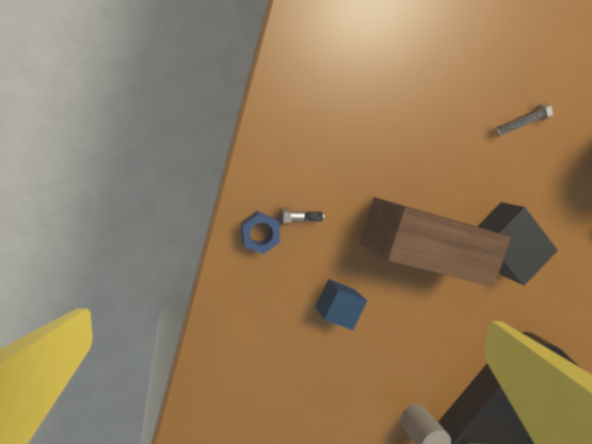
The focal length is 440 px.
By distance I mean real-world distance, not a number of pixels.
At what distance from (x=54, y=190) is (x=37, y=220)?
8.7 centimetres

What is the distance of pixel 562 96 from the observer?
45.4cm

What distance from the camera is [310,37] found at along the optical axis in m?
0.382

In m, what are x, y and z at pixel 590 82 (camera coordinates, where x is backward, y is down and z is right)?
(-0.459, -0.144, 0.304)

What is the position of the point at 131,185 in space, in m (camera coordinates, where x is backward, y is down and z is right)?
(-1.129, -0.095, -0.426)

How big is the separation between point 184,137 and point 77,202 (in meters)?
0.316

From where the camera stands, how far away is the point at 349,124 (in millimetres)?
405

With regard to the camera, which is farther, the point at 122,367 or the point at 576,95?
the point at 122,367

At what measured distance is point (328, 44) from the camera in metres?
0.387

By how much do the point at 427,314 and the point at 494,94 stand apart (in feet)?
0.756

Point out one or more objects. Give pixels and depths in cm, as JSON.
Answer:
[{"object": "nut", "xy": [266, 242], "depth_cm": 39.4}, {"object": "cylinder", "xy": [426, 431], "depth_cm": 44.1}, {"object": "block", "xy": [433, 242], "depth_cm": 37.6}, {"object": "cube", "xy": [340, 304], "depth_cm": 40.3}, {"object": "bolt", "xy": [299, 216], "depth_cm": 39.7}]

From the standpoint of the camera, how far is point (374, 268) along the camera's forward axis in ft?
1.441

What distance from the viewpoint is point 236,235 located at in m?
0.399

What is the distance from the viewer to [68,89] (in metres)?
1.051

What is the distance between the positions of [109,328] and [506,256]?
1062 mm

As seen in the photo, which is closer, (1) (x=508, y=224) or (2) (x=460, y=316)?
(1) (x=508, y=224)

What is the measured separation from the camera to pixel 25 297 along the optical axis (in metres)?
1.118

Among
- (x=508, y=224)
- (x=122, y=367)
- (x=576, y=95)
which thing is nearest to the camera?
(x=508, y=224)
